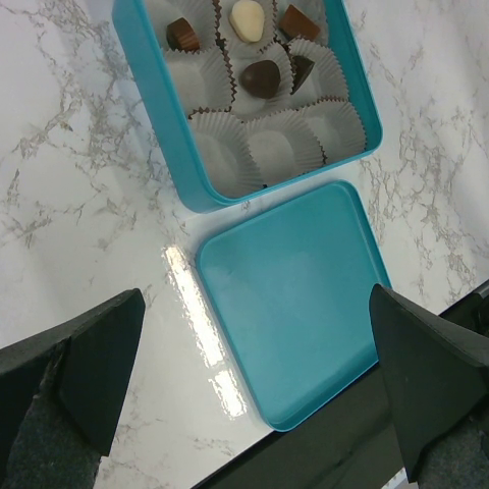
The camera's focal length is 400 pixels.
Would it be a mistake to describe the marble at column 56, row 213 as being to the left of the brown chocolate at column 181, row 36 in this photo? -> no
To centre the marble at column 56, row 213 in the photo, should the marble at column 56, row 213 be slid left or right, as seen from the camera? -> right
